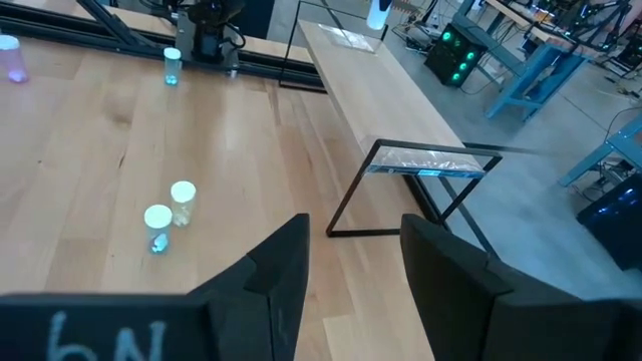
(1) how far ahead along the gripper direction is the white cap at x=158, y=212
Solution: ~8.5 inches.
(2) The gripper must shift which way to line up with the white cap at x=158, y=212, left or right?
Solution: Left.
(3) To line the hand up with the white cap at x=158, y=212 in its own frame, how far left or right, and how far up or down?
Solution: Left by 7.3 inches; down by 4.0 inches.
